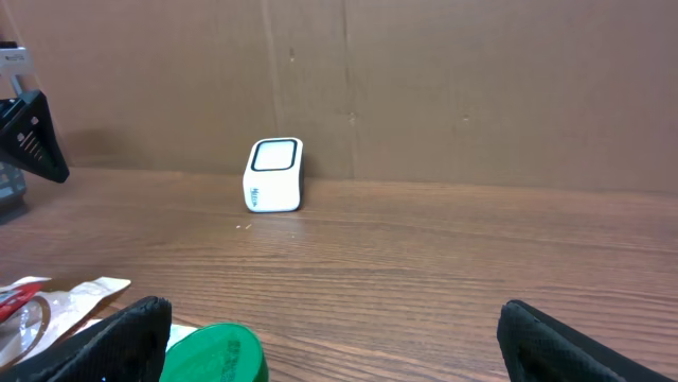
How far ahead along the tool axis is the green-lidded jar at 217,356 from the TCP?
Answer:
7.8 cm more.
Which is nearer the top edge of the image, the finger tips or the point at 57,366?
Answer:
The finger tips are closer to the top edge than the point at 57,366.
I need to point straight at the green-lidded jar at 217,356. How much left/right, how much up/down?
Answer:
7.4 cm left and 11.1 cm down in the end effector's frame.
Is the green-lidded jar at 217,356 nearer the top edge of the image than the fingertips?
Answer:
No.
